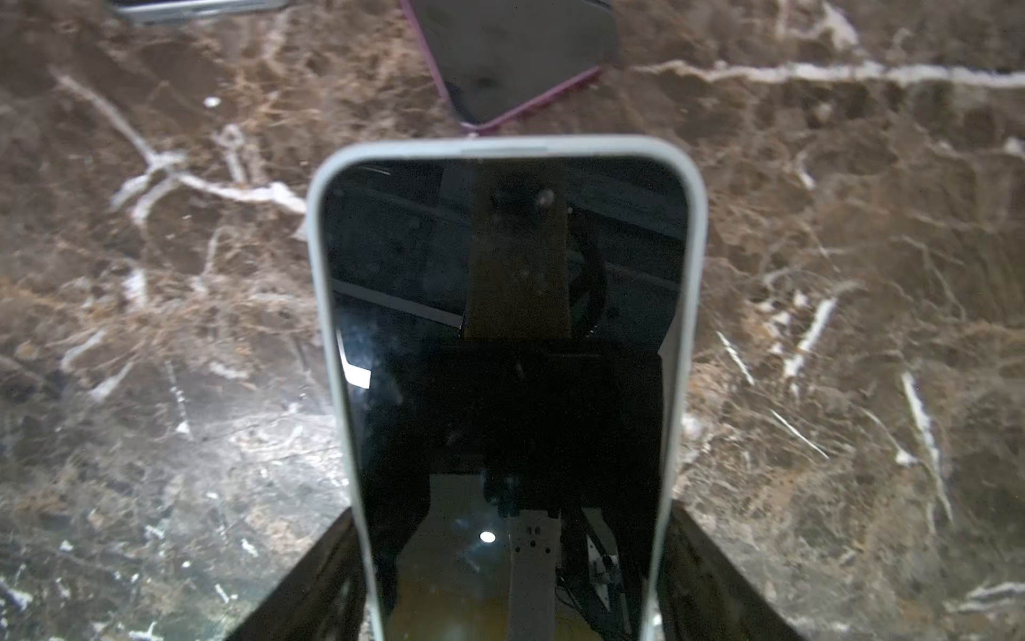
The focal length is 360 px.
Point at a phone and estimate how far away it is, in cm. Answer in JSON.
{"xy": [510, 54], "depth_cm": 13.5}
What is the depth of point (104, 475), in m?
0.157
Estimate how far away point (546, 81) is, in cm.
13.8
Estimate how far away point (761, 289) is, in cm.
16.0
